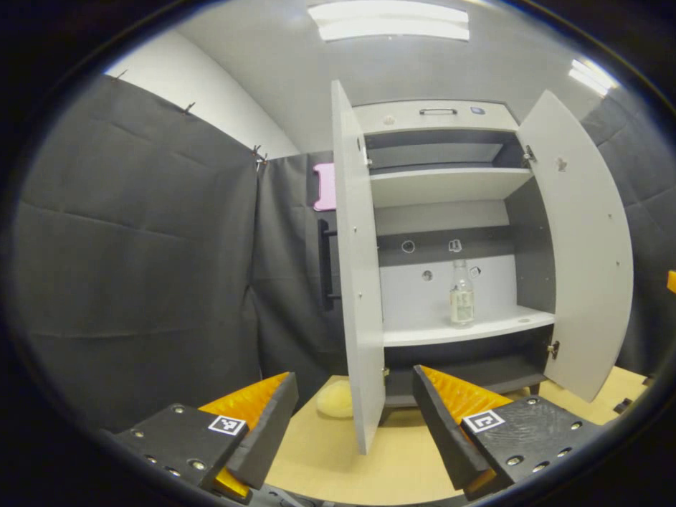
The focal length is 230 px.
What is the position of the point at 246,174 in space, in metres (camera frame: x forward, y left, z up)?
(1.238, 0.555, 0.541)

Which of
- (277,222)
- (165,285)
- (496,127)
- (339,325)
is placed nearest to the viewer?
(496,127)

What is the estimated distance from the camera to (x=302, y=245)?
113.5cm

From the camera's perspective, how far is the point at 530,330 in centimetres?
51.7

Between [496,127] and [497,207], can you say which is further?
[497,207]

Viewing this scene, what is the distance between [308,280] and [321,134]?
276.4 centimetres

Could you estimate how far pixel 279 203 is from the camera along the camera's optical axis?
1.230 metres

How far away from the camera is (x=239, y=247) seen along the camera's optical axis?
43.79 inches

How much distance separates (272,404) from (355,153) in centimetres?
44.8

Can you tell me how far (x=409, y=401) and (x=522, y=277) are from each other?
602 mm

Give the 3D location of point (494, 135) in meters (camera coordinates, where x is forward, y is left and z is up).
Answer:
(0.501, -0.479, 0.427)

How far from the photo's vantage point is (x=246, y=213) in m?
1.195

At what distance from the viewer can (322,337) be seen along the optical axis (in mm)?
1023

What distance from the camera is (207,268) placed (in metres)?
0.891

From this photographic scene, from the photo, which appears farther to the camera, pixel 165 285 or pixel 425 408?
pixel 165 285

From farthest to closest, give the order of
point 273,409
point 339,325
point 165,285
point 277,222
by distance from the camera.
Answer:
point 277,222
point 339,325
point 165,285
point 273,409

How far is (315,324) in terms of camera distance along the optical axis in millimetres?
1038

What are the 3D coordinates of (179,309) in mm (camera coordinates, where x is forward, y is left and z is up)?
(710, 617, -239)

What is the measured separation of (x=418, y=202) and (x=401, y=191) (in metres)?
0.148

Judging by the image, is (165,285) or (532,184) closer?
(532,184)

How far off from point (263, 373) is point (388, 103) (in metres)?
1.472

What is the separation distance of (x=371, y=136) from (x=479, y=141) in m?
0.360

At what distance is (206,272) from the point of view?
2.890 feet
